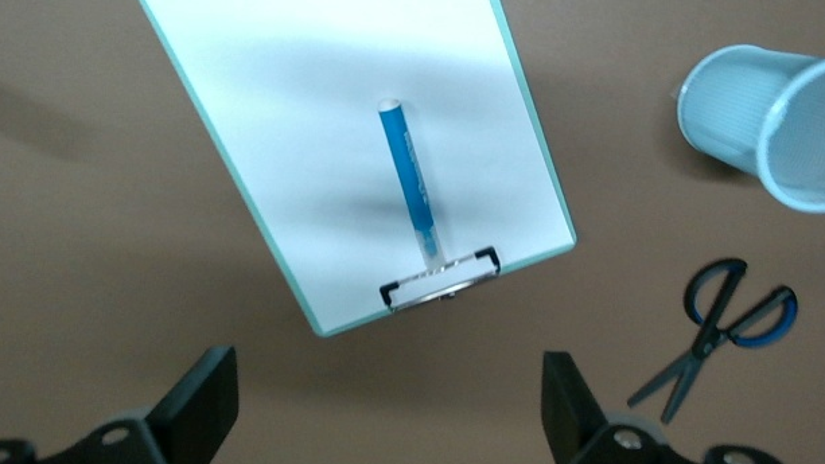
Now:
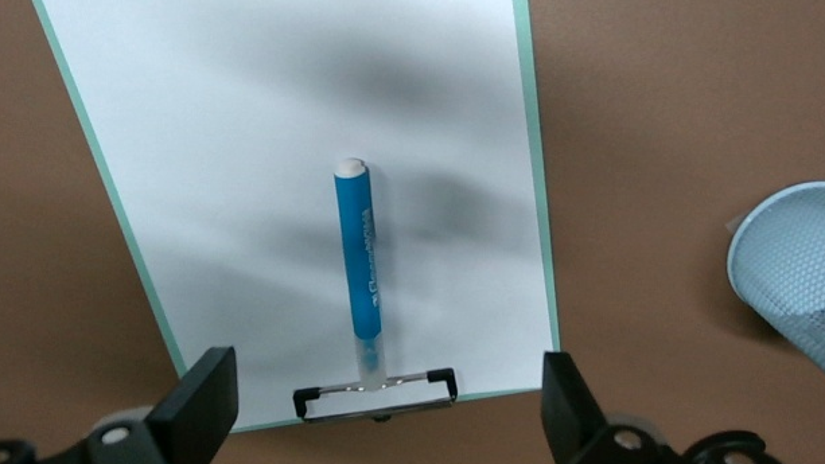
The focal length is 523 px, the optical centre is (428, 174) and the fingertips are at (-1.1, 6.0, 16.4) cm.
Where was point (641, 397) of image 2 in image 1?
[640, 245]
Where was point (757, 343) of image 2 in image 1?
[719, 183]
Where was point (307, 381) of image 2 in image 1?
[388, 277]
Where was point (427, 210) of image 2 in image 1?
[448, 126]
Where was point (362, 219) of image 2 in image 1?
[404, 139]
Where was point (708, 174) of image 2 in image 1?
[646, 59]
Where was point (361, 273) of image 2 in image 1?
[411, 178]
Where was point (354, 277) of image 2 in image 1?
[407, 183]
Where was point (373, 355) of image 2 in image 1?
[431, 243]
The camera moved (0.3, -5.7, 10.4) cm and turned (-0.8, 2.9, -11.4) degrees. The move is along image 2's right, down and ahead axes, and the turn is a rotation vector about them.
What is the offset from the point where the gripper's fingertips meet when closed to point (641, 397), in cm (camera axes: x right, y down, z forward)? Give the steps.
In image 1: (640, 245)
Lens distortion: small
With the camera's turn undone = (640, 245) rotated by (0.8, -2.9, 11.4) degrees = (593, 273)
Shift in y = 273 − 397 = -124 px
Pixels from centre = 273 − 174 = 99 px
Depth = (focal length × move down − pixels from centre × move ahead) ÷ shift = (523 × (-5.7) − 99 × 10.4) ÷ (-124) = (-2981.1 − 1029.6) ÷ (-124) = -4010.7 ÷ (-124) = 32.3 cm
Right of the camera ≈ 13.3 cm
Down from the camera ≈ 13.9 cm
Offset = (right, down, depth) − fingertips = (13.3, 13.9, 32.3) − (-1.1, 6.0, 16.4) = (14.4, 7.9, 15.9) cm
Is that point where the fingertips would close? no
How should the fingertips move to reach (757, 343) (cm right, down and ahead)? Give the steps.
In image 1: (719, 183)
Lens distortion: small
With the camera's turn undone = (719, 183) rotated by (0.8, -2.9, 11.4) degrees = (679, 229)
Shift in y = 229 − 343 = -114 px
Pixels from centre = 229 − 174 = 55 px
Depth = (focal length × move down − pixels from centre × move ahead) ÷ shift = (523 × (-5.7) − 55 × 10.4) ÷ (-114) = (-2981.1 − 572) ÷ (-114) = -3553.1 ÷ (-114) = 31.2 cm
Right of the camera ≈ 19.9 cm
Down from the camera ≈ 10.2 cm
Offset = (right, down, depth) − fingertips = (19.9, 10.2, 31.2) − (-1.1, 6.0, 16.4) = (21.0, 4.2, 14.8) cm
Is that point where the fingertips would close? no
